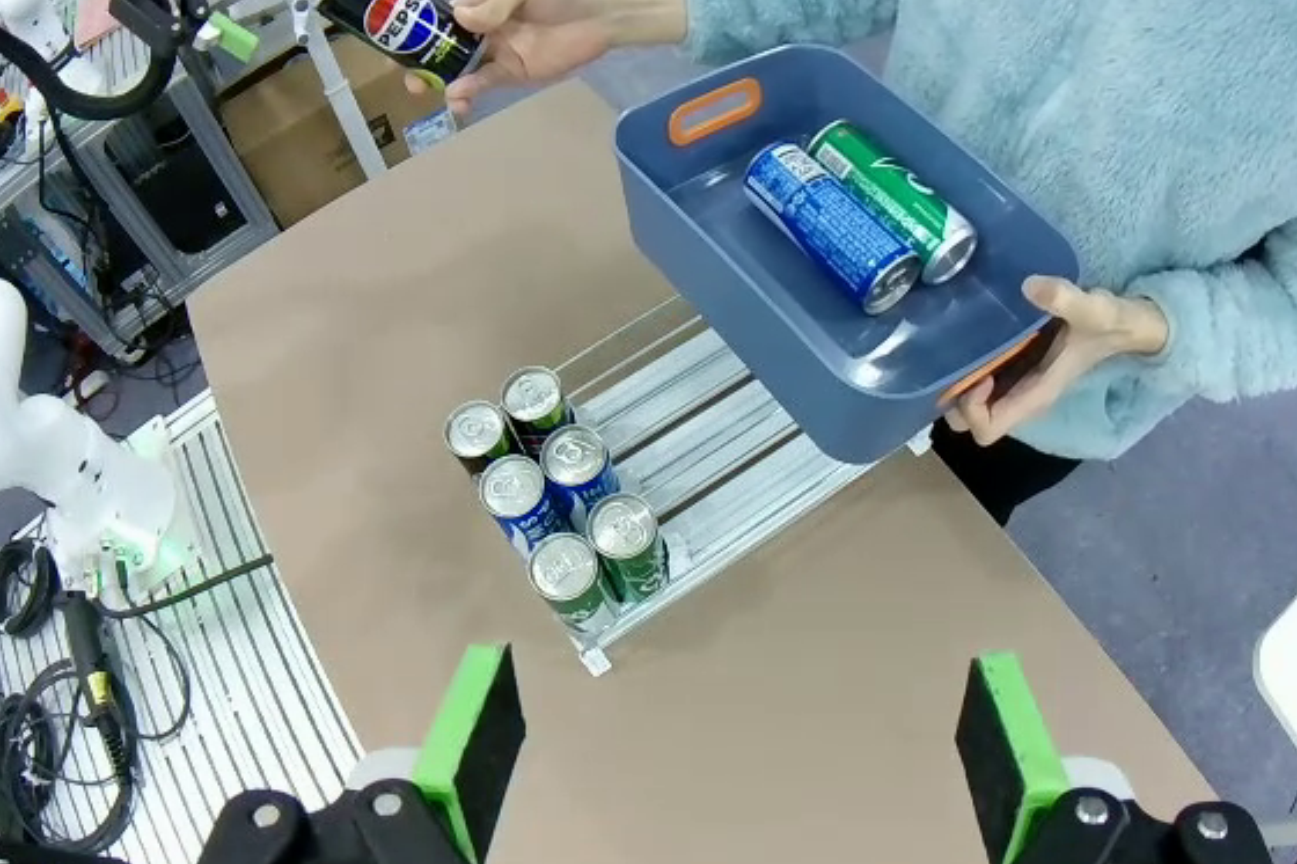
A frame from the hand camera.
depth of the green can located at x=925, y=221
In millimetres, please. 524 millimetres
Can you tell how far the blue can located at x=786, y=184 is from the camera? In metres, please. 0.542 metres
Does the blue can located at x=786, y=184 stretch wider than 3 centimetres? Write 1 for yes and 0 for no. 1
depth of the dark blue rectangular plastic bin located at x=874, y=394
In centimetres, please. 43.3 centimetres
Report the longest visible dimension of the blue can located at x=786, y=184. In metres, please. 0.137 metres
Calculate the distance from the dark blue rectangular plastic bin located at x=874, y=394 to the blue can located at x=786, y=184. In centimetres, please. 18.7 centimetres
